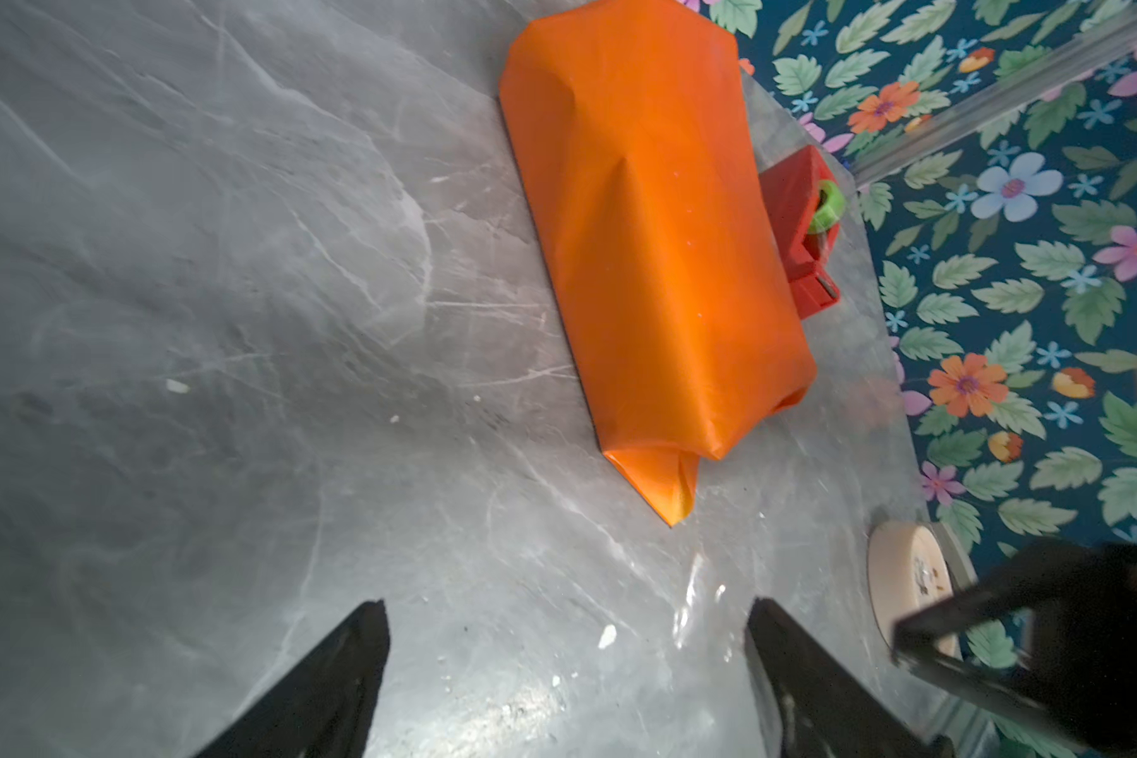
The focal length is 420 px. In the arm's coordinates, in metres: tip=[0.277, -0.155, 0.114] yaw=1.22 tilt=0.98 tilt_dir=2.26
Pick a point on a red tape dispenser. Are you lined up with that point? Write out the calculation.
Red tape dispenser: pixel (800, 228)
Where the gripper would land, going straight down: (410, 592)
Offset right in the image ≈ 0.279 m
Offset up in the image ≈ 0.256 m
Image right, in the arm's axes = (cos(yaw), sin(yaw)) = (cos(1.22), sin(1.22)) = (0.344, 0.939)
Image up, in the arm's axes = (-sin(yaw), cos(yaw)) = (-0.939, 0.344)
Move = offset right * image right + offset up * image up = 0.279 * (0.344, 0.939) + 0.256 * (-0.939, 0.344) = (-0.144, 0.350) m
Target = tip + move = (0.277, -0.155) + (-0.144, 0.350) = (0.133, 0.195) m
Length of the move = sqrt((-0.144)^2 + 0.350^2) = 0.378 m
Lined up (within 0.02 m)? 0.378 >= 0.02, so no
